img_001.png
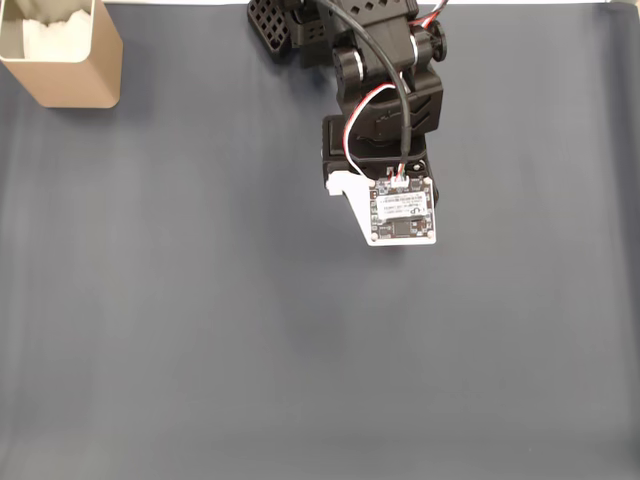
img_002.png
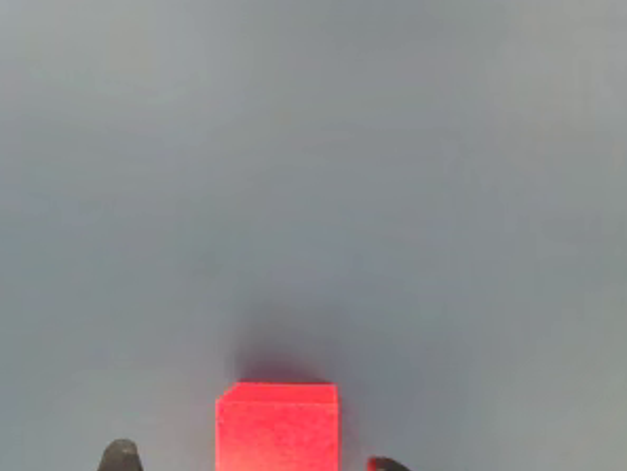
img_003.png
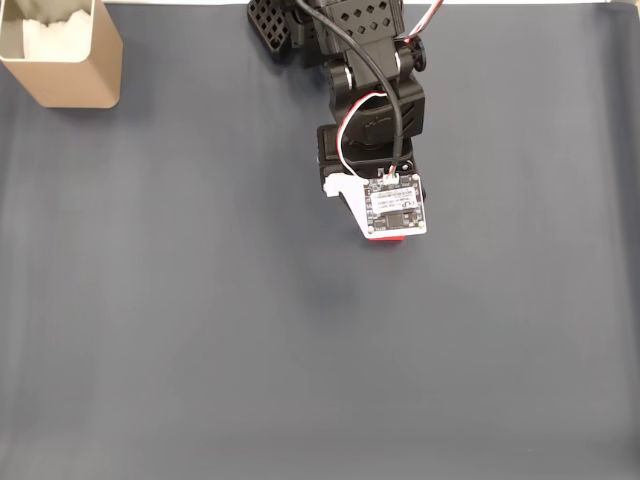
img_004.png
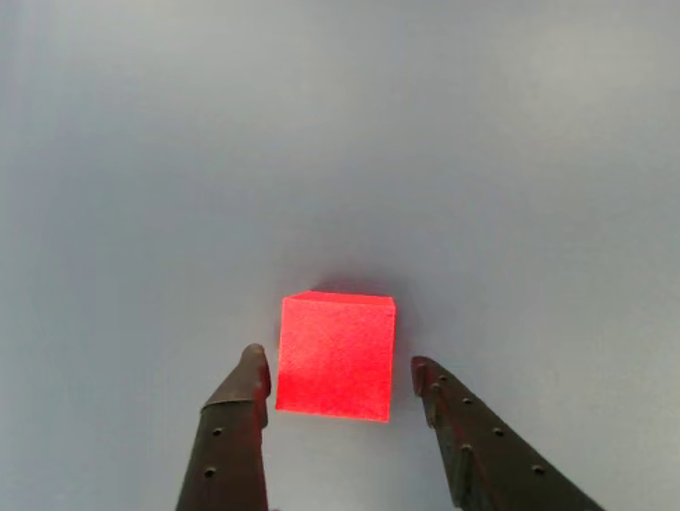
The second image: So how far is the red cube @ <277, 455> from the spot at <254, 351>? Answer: 4.7 centimeters
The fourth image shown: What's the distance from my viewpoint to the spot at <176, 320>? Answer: 15.8 centimeters
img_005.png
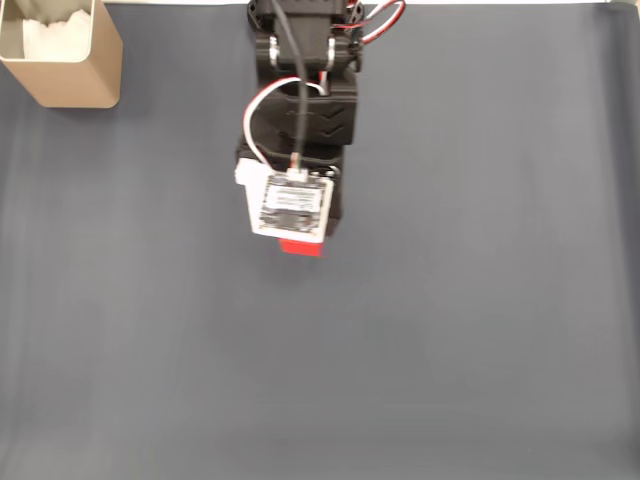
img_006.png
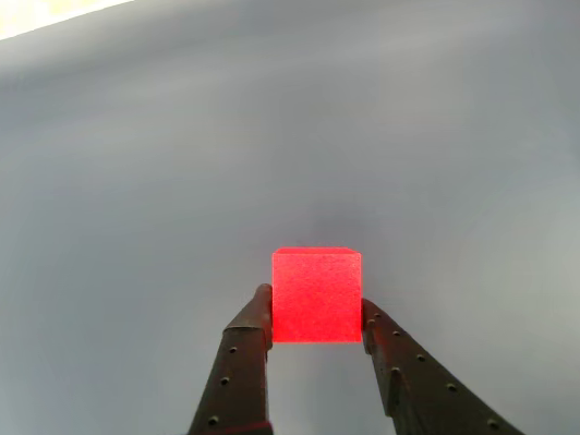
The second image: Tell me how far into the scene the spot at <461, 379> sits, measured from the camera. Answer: 17.3 centimeters
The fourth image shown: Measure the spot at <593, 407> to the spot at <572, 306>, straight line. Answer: 4.7 centimeters
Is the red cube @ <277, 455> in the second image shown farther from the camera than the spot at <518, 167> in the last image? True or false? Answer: False
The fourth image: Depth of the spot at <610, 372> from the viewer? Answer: 15.0 centimeters
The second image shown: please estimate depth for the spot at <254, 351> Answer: 17.1 centimeters
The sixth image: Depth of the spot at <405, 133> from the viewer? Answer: 16.3 centimeters
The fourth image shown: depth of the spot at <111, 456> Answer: 15.9 centimeters
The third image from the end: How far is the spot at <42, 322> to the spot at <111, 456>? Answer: 6.9 centimeters
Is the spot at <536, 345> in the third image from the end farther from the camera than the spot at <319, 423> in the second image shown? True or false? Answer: True
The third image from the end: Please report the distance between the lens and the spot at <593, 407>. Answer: 15.1 centimeters
